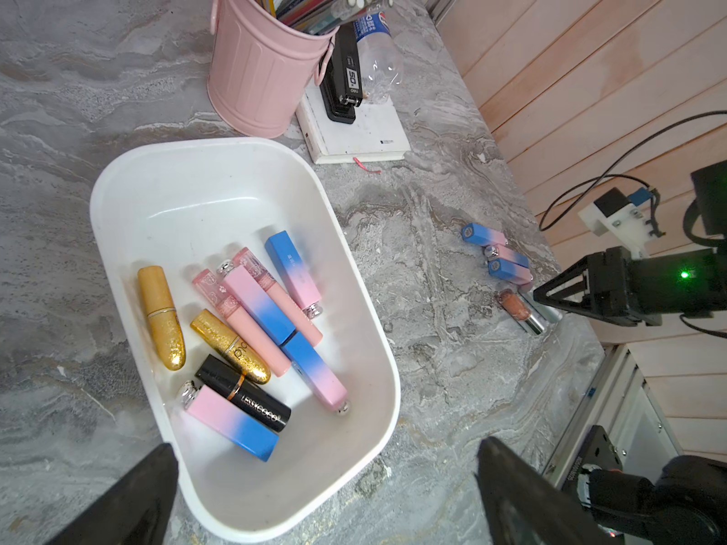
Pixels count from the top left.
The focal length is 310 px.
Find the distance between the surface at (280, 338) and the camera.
About 247 mm from the camera.
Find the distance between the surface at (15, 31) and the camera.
About 217 mm from the camera.
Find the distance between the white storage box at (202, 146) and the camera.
About 210 mm from the camera.
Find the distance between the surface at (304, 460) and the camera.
About 227 mm from the camera.
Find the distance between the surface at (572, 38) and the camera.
About 552 mm from the camera.
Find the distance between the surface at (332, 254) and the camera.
About 266 mm from the camera.
